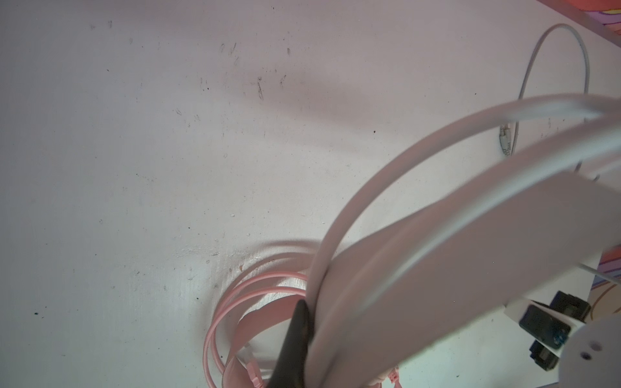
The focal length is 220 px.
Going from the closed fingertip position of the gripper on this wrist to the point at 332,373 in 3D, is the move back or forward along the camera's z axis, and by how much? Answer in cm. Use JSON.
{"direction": "back", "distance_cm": 2.5}

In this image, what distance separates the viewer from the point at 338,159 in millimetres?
283

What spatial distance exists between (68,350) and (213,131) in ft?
0.88

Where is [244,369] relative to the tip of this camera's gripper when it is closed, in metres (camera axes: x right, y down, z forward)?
(-0.086, 0.161, 0.181)

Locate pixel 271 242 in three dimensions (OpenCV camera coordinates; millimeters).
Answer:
(-52, 62, 275)

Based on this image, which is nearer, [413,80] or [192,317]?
[192,317]

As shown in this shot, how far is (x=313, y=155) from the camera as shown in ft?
0.89

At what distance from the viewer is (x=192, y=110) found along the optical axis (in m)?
0.23

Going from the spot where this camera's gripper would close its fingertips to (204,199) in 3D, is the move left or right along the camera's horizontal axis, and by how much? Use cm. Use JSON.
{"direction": "left", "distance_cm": 12.1}

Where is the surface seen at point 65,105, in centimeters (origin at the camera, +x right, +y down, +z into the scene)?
(-22.6, -7.3, 19.9)

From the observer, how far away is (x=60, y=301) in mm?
222

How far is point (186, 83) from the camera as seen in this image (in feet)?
0.73

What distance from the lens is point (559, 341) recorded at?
10.37 inches

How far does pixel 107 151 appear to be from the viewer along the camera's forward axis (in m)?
0.21

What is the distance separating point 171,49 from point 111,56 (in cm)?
5.2

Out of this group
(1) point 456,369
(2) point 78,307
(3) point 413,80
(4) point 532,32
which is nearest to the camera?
(2) point 78,307

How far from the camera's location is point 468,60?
0.32 meters

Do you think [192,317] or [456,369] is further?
[456,369]

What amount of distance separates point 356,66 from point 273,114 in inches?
4.67

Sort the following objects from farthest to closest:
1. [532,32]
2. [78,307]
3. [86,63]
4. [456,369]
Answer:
1. [456,369]
2. [532,32]
3. [78,307]
4. [86,63]

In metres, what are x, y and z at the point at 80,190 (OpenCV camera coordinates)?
(-0.227, 0.000, 0.212)

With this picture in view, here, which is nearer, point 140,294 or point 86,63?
point 86,63

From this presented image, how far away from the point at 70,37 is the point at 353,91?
0.28 m

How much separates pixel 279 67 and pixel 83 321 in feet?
1.09

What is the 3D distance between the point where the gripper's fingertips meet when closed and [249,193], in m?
0.18

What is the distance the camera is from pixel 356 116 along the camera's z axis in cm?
28.0

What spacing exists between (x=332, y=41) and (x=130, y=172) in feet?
0.85
